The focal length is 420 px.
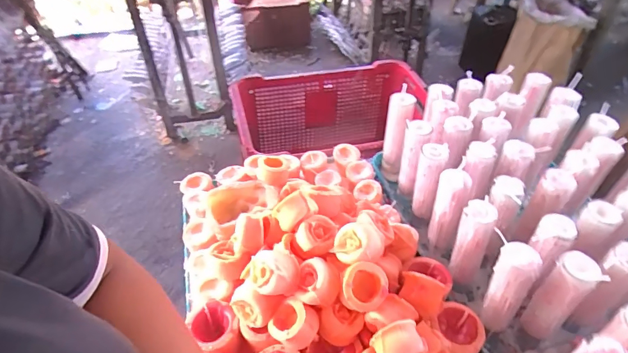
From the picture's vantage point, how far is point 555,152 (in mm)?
678

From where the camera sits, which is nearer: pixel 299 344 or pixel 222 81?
pixel 299 344

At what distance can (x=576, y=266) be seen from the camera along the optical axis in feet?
1.50

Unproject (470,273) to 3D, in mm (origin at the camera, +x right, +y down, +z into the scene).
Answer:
(221, 137, 585)

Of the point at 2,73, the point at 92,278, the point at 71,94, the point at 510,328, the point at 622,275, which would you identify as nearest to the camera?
the point at 92,278

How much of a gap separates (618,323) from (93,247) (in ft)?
1.63

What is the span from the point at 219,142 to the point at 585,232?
1.86 m

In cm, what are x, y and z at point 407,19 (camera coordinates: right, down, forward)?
(47.5, -79.6, 211.5)

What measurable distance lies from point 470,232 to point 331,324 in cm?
20.9

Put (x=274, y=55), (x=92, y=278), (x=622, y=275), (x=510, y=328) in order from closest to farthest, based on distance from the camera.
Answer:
1. (x=92, y=278)
2. (x=622, y=275)
3. (x=510, y=328)
4. (x=274, y=55)

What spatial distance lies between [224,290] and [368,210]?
0.22 metres

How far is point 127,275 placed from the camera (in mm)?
341

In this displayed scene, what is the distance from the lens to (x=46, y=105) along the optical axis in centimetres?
196.1

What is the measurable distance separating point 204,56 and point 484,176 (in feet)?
7.11

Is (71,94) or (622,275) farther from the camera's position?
(71,94)

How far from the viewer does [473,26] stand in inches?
90.47

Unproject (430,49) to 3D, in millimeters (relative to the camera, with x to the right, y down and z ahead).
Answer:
(645, -707, 2313)

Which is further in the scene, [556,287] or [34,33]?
[34,33]

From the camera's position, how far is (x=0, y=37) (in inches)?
69.31

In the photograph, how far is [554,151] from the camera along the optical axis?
67.1 cm

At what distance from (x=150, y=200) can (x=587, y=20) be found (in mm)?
1924

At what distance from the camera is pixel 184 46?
1887mm

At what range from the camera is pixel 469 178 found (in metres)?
0.56
